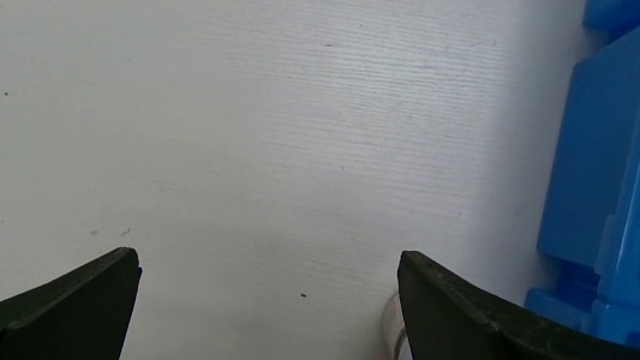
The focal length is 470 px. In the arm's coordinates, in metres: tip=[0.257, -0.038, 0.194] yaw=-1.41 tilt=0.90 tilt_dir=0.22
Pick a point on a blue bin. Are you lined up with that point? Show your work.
Blue bin: pixel (608, 227)
Going straight down, the gripper lands at: (295, 234)
Offset right in the image ~ 0.153 m
Offset up in the image ~ 0.010 m
Image right, in the arm's axes = (cos(yaw), sin(yaw)) = (cos(-1.41), sin(-1.41)) = (0.160, -0.987)
Image up, in the arm's axes = (-sin(yaw), cos(yaw)) = (0.987, 0.160)
Move = offset right * image right + offset up * image up = 0.153 * (0.160, -0.987) + 0.010 * (0.987, 0.160) = (0.034, -0.149) m
Target = tip + move = (0.257, -0.038) + (0.034, -0.149) = (0.291, -0.187) m
Length of the move = sqrt(0.034**2 + (-0.149)**2) = 0.153 m
Lined up (within 0.02 m)? 0.153 >= 0.02, so no
